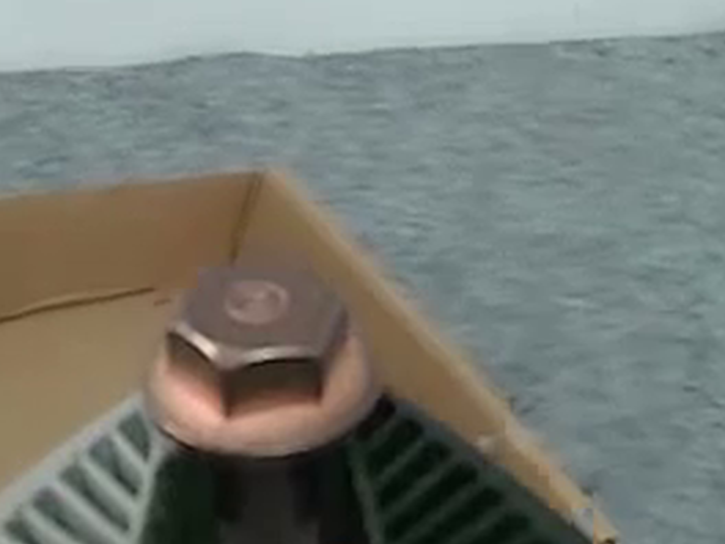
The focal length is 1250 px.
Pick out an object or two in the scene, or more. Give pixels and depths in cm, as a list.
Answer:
- copper bolt [259, 366]: 10.9 cm

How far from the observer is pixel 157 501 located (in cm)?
10.6

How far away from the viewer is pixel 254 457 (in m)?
0.11

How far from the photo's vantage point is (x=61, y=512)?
0.10 metres

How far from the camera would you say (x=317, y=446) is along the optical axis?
0.368ft

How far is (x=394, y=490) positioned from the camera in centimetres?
10.8

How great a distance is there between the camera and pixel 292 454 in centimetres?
11.1

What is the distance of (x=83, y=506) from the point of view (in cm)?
10.4
